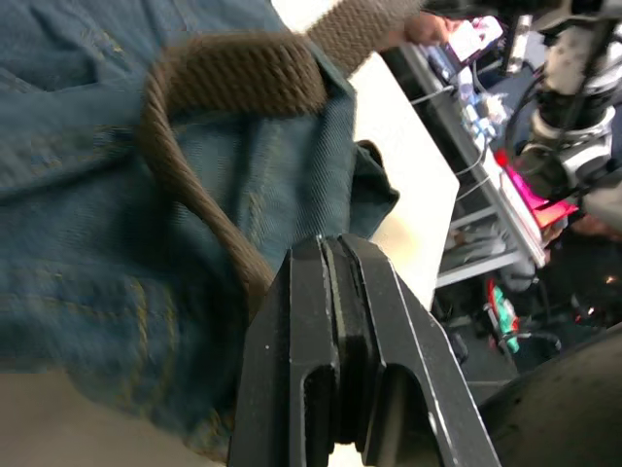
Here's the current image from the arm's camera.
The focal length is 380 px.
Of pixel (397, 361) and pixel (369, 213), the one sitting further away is pixel (369, 213).
